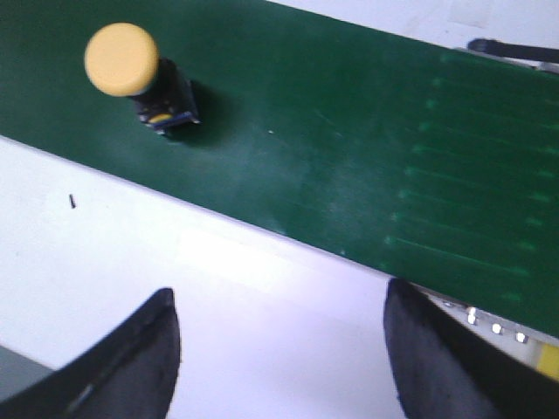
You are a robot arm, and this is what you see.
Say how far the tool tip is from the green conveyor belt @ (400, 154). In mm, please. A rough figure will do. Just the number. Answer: 180
